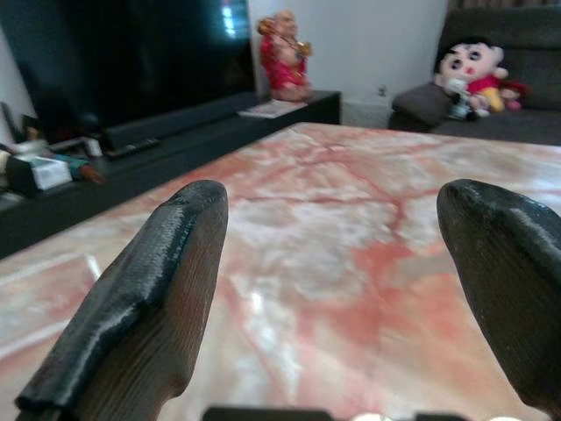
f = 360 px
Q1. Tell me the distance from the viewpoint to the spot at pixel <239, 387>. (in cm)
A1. Approx. 23.8cm

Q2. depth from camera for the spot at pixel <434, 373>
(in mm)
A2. Approx. 234mm

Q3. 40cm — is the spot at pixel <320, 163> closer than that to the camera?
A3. No

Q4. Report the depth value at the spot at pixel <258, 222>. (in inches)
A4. Approx. 17.1in

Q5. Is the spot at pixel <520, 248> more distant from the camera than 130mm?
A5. No

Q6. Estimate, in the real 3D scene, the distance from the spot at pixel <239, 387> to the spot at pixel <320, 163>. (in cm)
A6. Approx. 41.5cm

